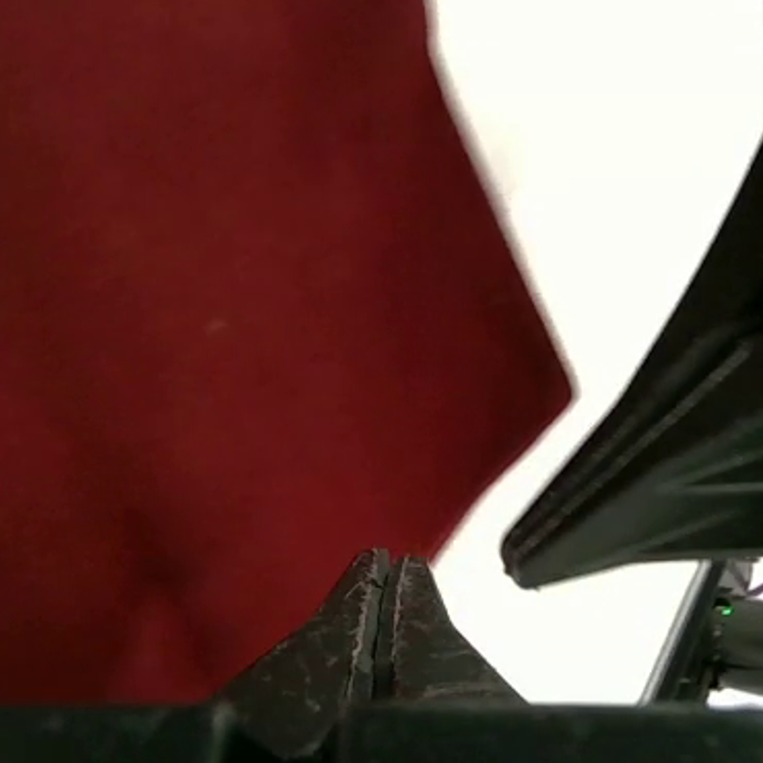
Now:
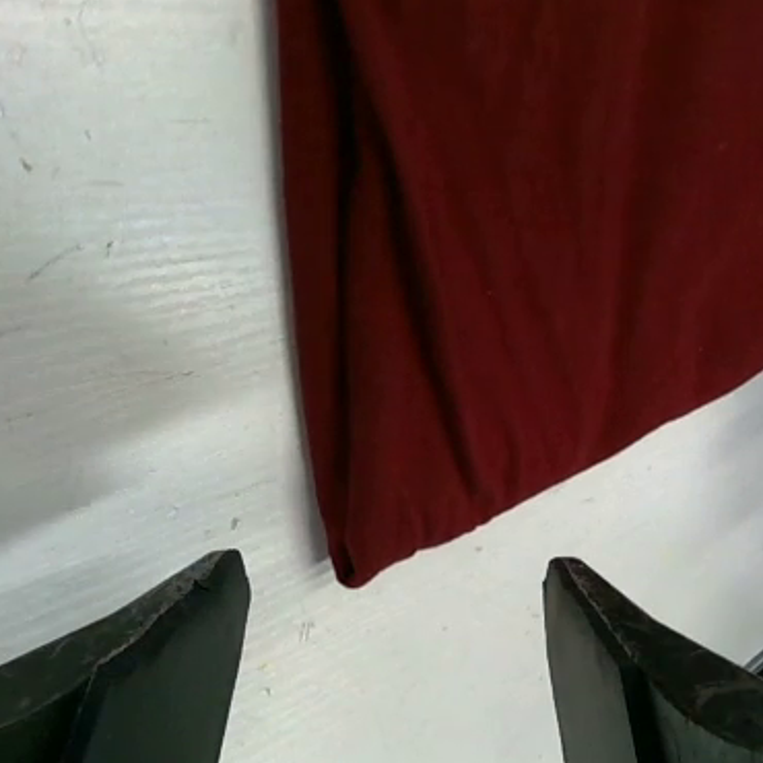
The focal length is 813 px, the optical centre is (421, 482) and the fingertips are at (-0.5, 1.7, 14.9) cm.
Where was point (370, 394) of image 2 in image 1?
out of view
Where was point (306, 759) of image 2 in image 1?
out of view
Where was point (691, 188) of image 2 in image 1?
[207, 395]
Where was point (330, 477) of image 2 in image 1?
out of view
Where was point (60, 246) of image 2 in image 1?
out of view
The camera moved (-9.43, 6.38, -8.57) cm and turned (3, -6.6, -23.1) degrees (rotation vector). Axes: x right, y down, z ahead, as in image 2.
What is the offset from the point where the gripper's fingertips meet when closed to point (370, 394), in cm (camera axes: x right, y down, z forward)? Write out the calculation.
Match in image 1: out of view, so can't triangulate
Depth by eye ≈ 18.3 cm
Right of the camera = (x − centre x) × depth / focal length = (370 − 421) × 18.3 / 813 = -1.1 cm
Down from the camera = (y − centre y) × depth / focal length = (394 − 482) × 18.3 / 813 = -2.0 cm
From the fingertips = (right, down, depth) − fingertips = (-1.1, -2.0, 18.3) − (-0.5, 1.7, 14.9) = (-0.6, -3.7, 3.4) cm
Would the fingertips close on that exact spot? no
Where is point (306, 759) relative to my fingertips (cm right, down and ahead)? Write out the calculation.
Match in image 1: out of view, so can't triangulate
Depth by eye ≈ 24.5 cm
Right of the camera = (x − centre x) × depth / focal length = (306 − 421) × 24.5 / 813 = -3.5 cm
Down from the camera = (y − centre y) × depth / focal length = (759 − 482) × 24.5 / 813 = 8.3 cm
From the fingertips = (right, down, depth) − fingertips = (-3.5, 8.3, 24.5) − (-0.5, 1.7, 14.9) = (-3.0, 6.6, 9.6) cm
Would the fingertips close on that exact spot? no
